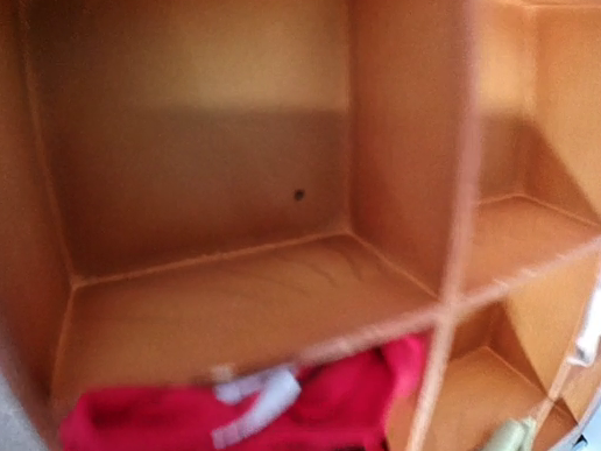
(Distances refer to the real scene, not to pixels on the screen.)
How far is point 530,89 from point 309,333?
0.446 ft

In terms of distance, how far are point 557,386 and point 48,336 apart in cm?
19.1

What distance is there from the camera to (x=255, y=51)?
96 millimetres

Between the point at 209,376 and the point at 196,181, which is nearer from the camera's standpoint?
the point at 209,376

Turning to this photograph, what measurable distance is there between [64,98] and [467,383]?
18.8 cm

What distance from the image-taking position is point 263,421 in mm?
66

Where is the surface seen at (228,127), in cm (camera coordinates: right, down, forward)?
(-1.9, -2.6, 10.0)

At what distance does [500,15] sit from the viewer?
12.1 cm

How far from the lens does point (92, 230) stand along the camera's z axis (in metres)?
0.09

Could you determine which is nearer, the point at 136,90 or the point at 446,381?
the point at 136,90

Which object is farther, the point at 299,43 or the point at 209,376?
the point at 299,43

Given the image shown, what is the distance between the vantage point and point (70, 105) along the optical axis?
3.21 inches

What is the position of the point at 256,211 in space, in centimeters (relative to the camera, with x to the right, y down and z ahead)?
(-1.2, -0.4, 10.9)

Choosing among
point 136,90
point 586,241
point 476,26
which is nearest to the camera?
point 476,26

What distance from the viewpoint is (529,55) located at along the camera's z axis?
132 millimetres

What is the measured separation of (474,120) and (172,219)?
0.08 meters

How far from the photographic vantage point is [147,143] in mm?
92

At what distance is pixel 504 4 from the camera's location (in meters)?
0.12

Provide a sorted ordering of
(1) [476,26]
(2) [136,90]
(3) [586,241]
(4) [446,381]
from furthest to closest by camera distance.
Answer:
(4) [446,381] > (3) [586,241] > (2) [136,90] > (1) [476,26]

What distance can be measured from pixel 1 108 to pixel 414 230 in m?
0.09

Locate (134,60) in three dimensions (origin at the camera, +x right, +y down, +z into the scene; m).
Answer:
(-0.040, -0.041, 0.085)

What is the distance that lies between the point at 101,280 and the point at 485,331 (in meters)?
0.17

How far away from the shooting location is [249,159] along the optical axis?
104mm
